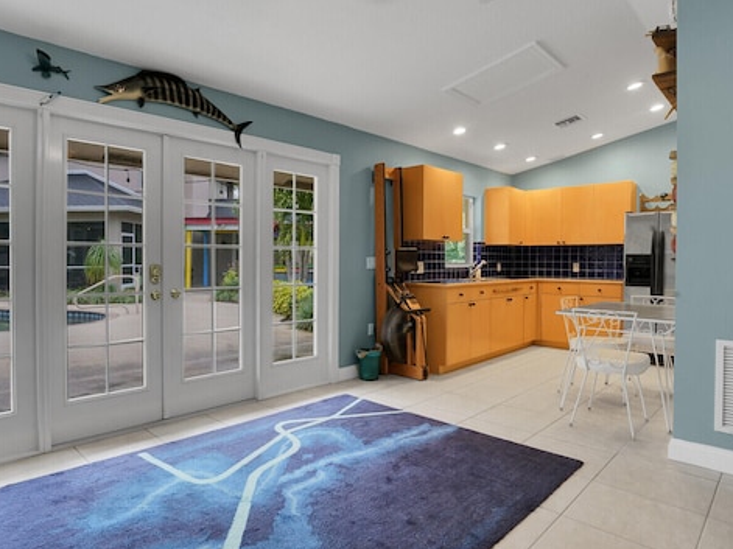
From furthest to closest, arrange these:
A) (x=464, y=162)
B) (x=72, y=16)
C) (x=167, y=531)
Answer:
(x=464, y=162), (x=72, y=16), (x=167, y=531)

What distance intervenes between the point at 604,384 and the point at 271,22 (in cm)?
419

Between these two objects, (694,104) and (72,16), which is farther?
(694,104)

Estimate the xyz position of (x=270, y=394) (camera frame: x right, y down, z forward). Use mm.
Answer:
(-823, 1007, 3898)

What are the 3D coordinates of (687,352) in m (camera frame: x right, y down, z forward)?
(1.84, 0.45, 2.95)

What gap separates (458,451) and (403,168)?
9.88ft

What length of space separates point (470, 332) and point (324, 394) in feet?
6.25

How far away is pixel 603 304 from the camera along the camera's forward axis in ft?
12.6

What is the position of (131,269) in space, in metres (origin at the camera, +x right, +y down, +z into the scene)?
(-1.60, -0.03, 3.02)

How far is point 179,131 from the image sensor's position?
3187mm

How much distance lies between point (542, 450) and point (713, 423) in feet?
2.99

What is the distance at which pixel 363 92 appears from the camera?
3.89m

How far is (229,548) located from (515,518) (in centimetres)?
127

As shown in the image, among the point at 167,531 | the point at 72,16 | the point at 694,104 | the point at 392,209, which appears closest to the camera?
the point at 167,531

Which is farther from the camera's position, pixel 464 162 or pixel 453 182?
pixel 464 162

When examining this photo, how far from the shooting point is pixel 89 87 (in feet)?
8.94

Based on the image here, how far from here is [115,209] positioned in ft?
9.54

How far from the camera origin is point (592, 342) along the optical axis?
4052 millimetres

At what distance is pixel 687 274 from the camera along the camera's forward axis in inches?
116

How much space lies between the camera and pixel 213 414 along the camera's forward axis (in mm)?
3414

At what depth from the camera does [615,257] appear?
6610 mm

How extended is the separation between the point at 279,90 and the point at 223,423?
2.55 meters

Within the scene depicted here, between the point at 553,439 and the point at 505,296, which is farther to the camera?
the point at 505,296
